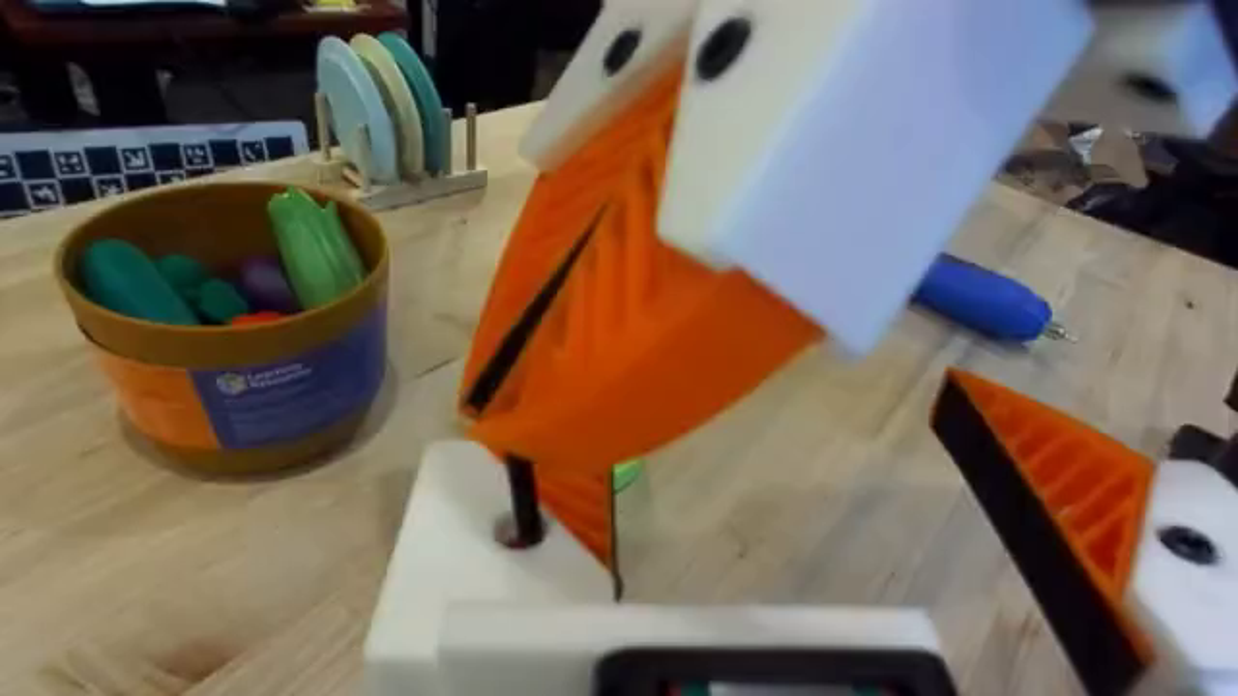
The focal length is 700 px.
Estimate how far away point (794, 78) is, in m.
0.09
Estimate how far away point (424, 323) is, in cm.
46.7
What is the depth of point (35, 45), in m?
1.11
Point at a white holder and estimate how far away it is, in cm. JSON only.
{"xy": [341, 173], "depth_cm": 60.6}
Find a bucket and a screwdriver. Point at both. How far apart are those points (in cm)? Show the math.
Bucket: at (246, 397), depth: about 30.5 cm
Screwdriver: at (970, 292), depth: about 54.0 cm
Gap in the image plane: about 43.7 cm
Depth gap = 54.0 - 30.5 = 23.5 cm
Straight-line distance = sqrt(gap in the image plane^2 + depth gap^2) = sqrt(43.7^2 + 23.5^2) = 49.6 cm
